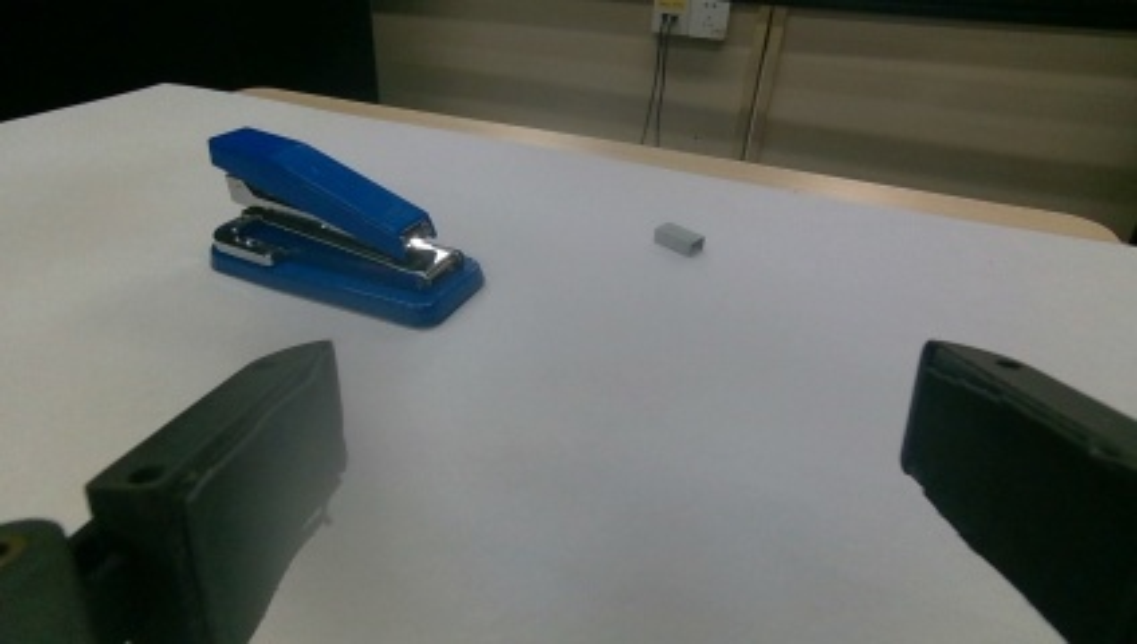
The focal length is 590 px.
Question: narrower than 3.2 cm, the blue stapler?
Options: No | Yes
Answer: No

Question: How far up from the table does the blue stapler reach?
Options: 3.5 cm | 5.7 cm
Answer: 5.7 cm

